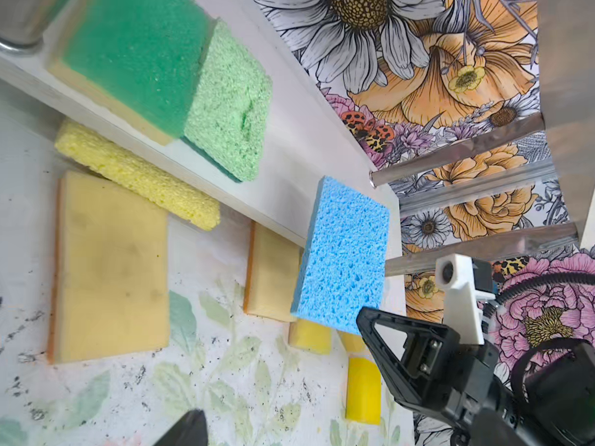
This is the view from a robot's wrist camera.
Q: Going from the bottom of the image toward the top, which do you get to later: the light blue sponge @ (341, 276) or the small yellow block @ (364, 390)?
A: the light blue sponge
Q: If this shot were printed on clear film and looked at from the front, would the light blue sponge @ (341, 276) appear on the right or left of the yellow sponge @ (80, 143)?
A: right
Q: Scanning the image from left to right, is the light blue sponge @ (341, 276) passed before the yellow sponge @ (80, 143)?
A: no
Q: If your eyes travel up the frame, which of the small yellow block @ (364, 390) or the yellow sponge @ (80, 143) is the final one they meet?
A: the yellow sponge
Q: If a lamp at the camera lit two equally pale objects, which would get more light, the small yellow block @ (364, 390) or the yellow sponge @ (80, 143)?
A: the yellow sponge
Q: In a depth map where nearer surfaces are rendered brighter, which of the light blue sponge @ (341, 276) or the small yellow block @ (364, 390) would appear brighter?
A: the light blue sponge
